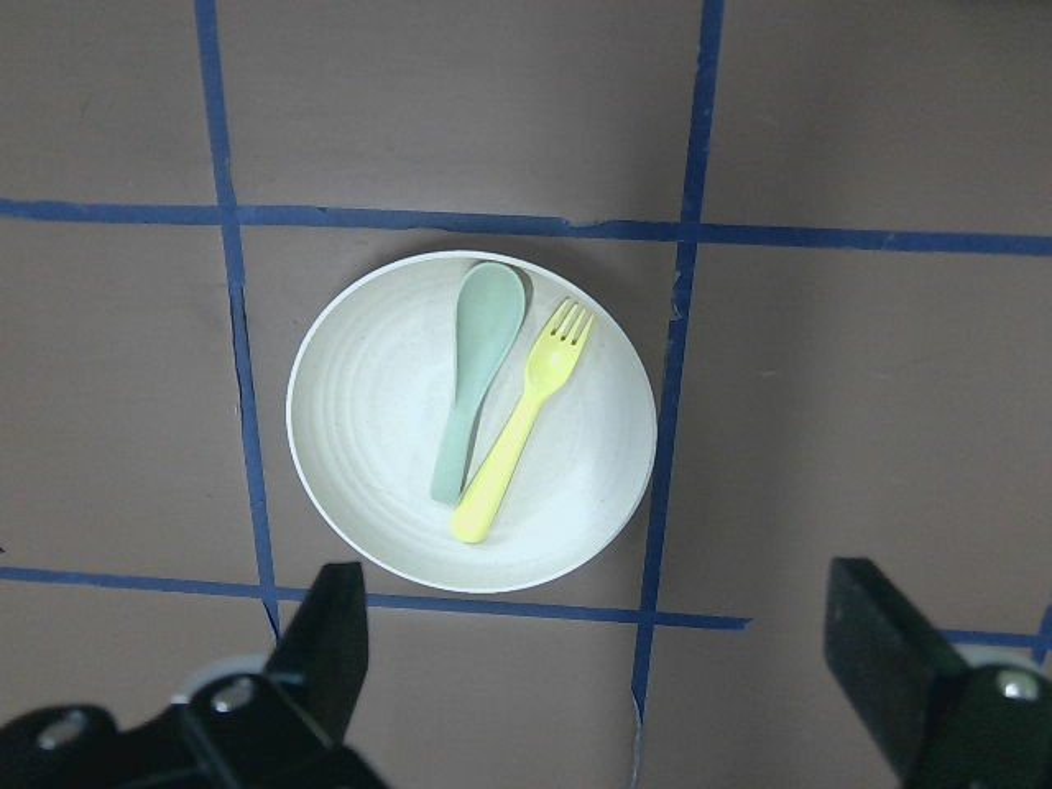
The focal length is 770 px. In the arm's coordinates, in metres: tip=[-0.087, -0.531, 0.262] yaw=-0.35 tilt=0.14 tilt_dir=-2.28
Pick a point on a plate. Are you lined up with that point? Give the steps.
Plate: pixel (370, 428)
Spot straight below the gripper: (596, 313)
Gap right in the picture ≈ -0.127 m
Gap up in the picture ≈ -0.072 m
Picture right, in the arm's axes = (cos(yaw), sin(yaw)) = (cos(-0.35), sin(-0.35)) = (0.939, -0.343)
Picture up, in the arm's axes = (-sin(yaw), cos(yaw)) = (0.343, 0.939)
Move = gap right * picture right + gap up * picture up = -0.127 * (0.939, -0.343) + (-0.072) * (0.343, 0.939) = (-0.144, -0.024) m
Goal = tip + move = (-0.087, -0.531) + (-0.144, -0.024) = (-0.231, -0.555) m
Length of the move = sqrt((-0.144)^2 + (-0.024)^2) = 0.146 m
Lined up (within 0.02 m)? 0.146 >= 0.02, so no
